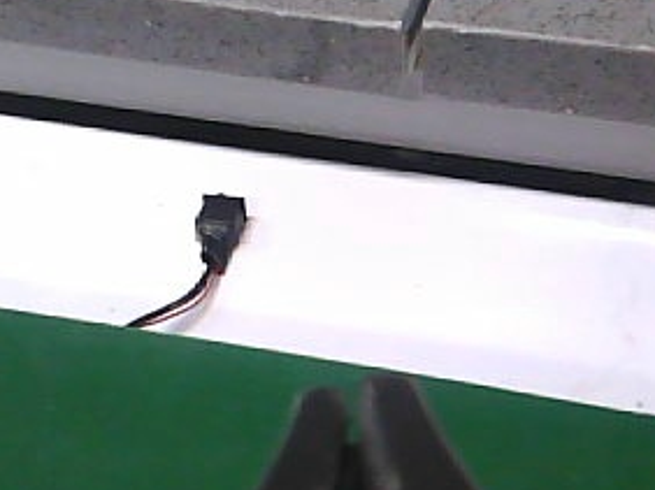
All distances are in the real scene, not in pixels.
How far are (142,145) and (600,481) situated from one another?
12.72 inches

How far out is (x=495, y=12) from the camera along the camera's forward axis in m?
0.497

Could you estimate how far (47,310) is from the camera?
0.517 metres

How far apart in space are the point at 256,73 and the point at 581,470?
25.8cm

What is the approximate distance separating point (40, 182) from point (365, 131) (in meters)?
0.166

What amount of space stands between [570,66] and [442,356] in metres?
0.136

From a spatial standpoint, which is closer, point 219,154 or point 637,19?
point 637,19

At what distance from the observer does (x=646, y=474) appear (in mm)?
358

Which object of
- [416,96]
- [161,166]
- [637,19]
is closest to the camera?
[637,19]

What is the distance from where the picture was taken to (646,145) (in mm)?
518

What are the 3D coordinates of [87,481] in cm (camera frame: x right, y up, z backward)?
(-7.6, -7.4, -36.9)

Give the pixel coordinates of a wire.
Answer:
(217,231)

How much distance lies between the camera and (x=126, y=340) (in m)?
0.407

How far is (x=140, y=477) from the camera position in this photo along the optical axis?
37.0cm

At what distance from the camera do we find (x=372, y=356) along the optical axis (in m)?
0.488

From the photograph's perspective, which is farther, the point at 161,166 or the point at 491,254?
the point at 161,166

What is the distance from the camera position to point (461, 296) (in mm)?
509

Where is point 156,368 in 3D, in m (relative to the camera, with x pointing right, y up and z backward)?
(-0.059, -0.042, -0.399)
